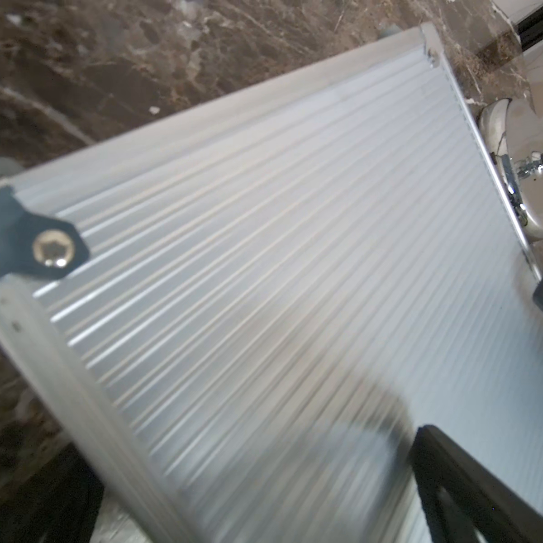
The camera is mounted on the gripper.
Forward gap along the gripper's pointing direction between gripper tips and the ribbed silver case near x=293, y=310, in centimeters? Answer in a sentence.
Answer:
Measured along the approach axis, the fingertips are short of the ribbed silver case near x=293, y=310 by 0.9 centimeters.
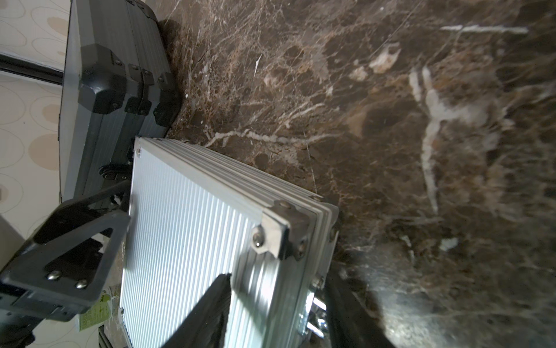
Forward gap along the gripper's pointing direction between gripper tips and the dark grey case near x=120, y=93, in centimeters? Answer in a sentence.
Answer:
Measured along the approach axis, the fingertips are short of the dark grey case near x=120, y=93 by 16.6 centimeters.
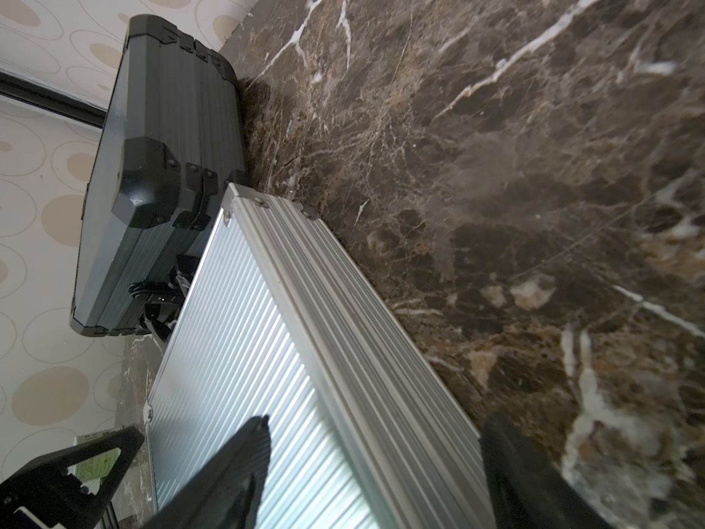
Forward gap along the gripper's pointing direction between gripper tips and the dark case near x=168, y=158, in centimeters? Answer in a sentence.
Answer:
Measured along the approach axis, the fingertips are short of the dark case near x=168, y=158 by 18.1 centimeters.
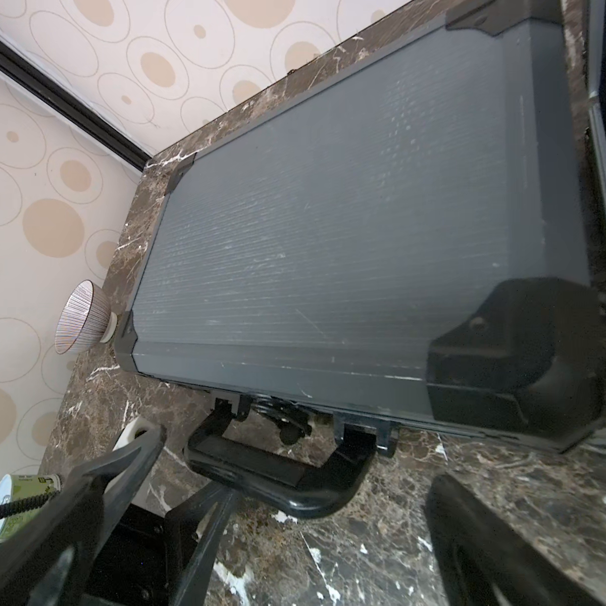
Forward gap along the gripper's pointing direction between gripper tips and the black handle near x=308, y=491, in centimeters? Answer in a sentence.
Answer:
Measured along the approach axis, the fingertips are short of the black handle near x=308, y=491 by 4.7 centimeters.
